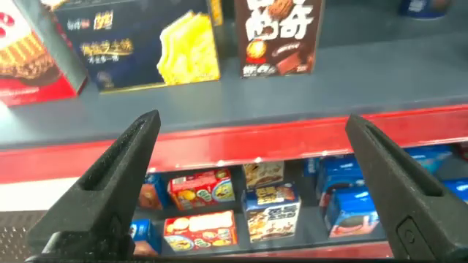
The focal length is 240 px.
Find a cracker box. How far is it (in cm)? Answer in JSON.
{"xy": [200, 231], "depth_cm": 52.4}
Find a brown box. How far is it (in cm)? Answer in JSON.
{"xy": [278, 23], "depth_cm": 25.9}
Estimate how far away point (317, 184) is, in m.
0.63
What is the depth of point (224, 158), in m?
0.26
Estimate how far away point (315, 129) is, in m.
0.25
